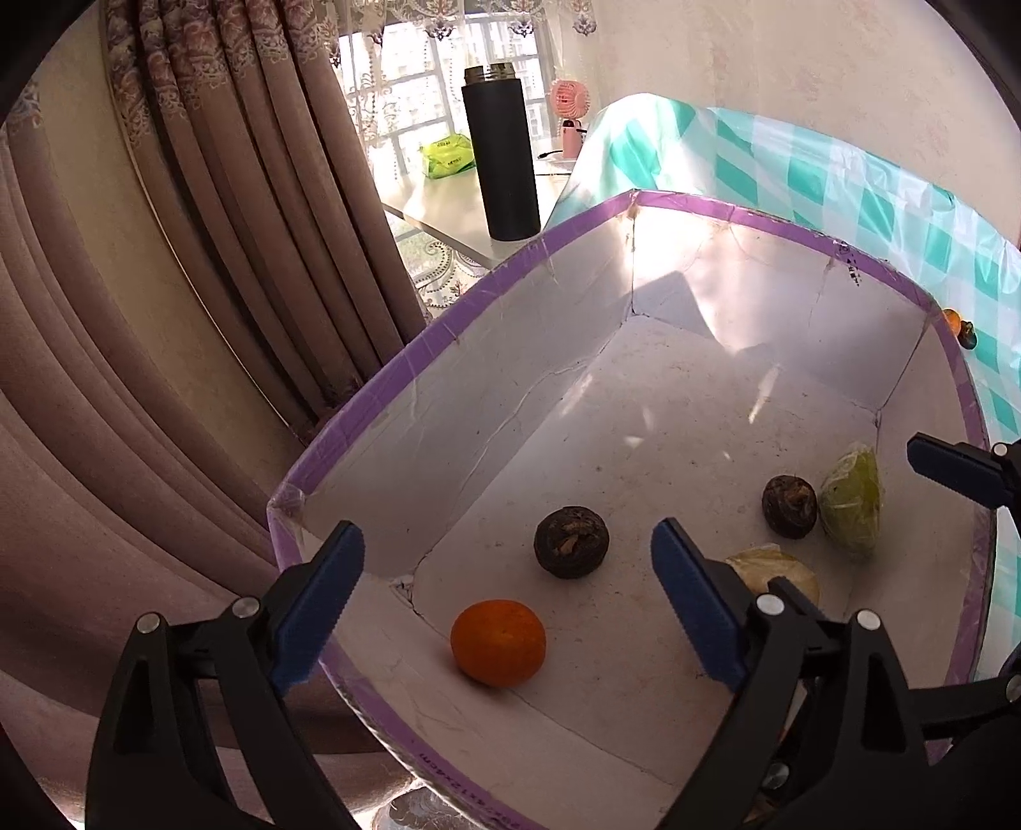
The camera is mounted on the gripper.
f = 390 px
Depth comparison of the dark round fruit near (572, 537) and the orange near (498, 638): the farther is the dark round fruit.
